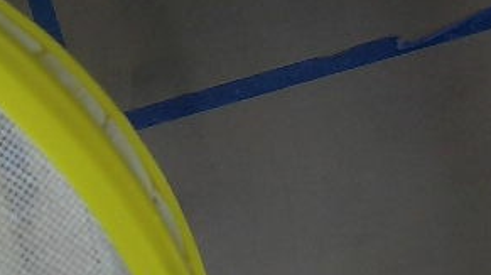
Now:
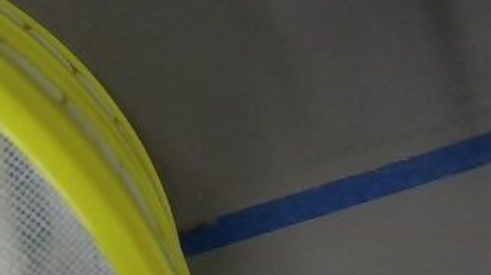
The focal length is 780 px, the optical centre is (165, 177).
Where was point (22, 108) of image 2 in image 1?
moved
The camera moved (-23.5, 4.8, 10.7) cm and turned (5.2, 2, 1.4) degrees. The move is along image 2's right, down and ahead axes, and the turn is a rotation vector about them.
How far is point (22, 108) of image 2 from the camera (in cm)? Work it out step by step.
In image 1: it moved, so can't triangulate
Estimated depth ≈ 11.4 cm
